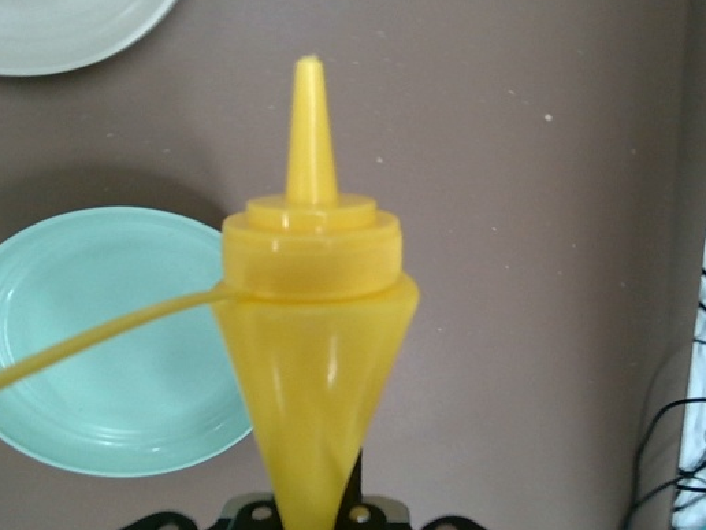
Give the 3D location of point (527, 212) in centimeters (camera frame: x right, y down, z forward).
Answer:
(13.3, -4.0, 40.3)

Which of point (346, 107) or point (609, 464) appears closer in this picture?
point (346, 107)

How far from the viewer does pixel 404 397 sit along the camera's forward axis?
0.444 meters

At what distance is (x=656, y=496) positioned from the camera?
0.614m

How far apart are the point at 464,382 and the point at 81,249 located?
314 millimetres

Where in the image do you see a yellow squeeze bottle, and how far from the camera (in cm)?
(312, 349), 11.0 cm

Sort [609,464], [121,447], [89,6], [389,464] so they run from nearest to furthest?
[89,6] → [121,447] → [389,464] → [609,464]

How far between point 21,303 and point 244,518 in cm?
27.1

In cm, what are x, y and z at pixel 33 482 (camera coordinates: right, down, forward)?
(-23.3, 15.9, 38.2)

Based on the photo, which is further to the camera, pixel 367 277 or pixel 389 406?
pixel 389 406

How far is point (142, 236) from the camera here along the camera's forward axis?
12.54 inches

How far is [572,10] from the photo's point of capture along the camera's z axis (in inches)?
13.75

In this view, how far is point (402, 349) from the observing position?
0.423 meters

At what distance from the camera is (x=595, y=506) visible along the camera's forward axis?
1.927 ft

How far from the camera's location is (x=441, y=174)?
0.371 metres

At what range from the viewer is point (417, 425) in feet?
1.514

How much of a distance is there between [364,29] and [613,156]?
0.218 m

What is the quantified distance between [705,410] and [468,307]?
0.356 meters
